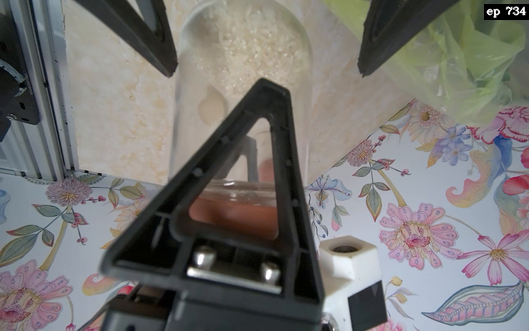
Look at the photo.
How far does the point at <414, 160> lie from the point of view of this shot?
Roughly 46.4 cm
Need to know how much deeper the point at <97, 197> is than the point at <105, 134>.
Roughly 12.3 cm
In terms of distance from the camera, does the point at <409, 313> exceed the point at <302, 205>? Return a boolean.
True
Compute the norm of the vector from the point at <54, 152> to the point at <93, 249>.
Roughly 25.1 cm
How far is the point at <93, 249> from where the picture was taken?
Roughly 49.5 cm
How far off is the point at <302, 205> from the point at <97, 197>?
Roughly 72.8 cm
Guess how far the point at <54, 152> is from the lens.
Roughly 46.3 cm
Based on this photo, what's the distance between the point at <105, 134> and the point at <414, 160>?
Roughly 75.4 cm
